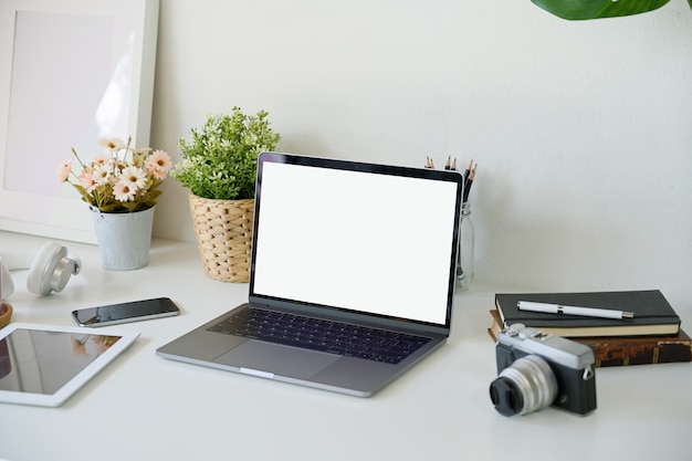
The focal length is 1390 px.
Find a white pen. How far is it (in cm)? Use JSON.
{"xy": [574, 310], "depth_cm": 158.7}
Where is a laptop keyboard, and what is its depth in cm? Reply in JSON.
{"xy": [321, 335], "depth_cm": 162.4}
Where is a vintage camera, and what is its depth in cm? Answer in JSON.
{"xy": [542, 373], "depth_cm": 144.2}
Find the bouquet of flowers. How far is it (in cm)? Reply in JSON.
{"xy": [118, 177], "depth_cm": 181.7}
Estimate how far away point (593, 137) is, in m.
1.739
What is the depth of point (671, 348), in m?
1.569
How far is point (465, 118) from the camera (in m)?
1.793
